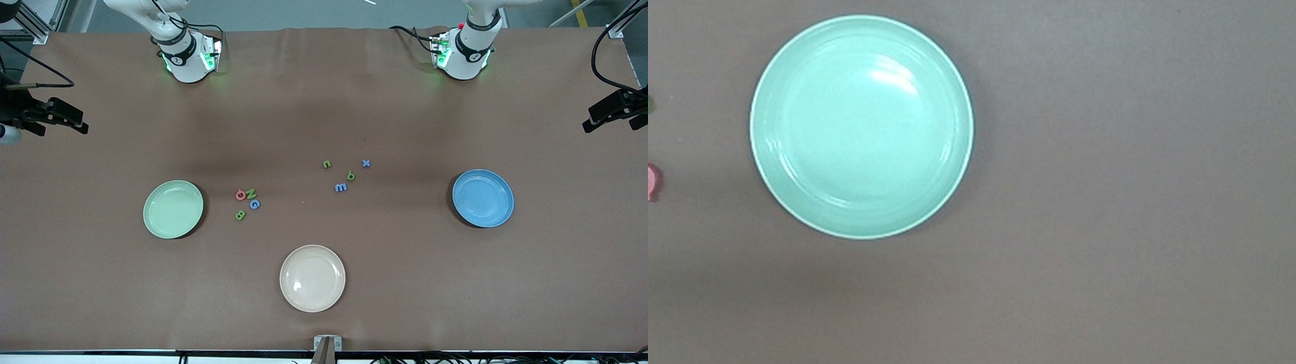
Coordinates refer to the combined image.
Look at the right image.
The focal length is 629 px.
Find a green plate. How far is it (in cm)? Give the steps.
Position in the image: (859, 126)
Edge pixels: (749, 126), (972, 126)
Apparent size = 972 - 749 = 223 px
Real size ≈ 19.9 cm
Distance from the camera = focal length × real size / apparent size = 629 × 19.9 / 223 = 56.1 cm
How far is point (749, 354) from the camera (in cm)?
62.8
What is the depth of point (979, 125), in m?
0.576
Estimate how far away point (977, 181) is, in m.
0.585
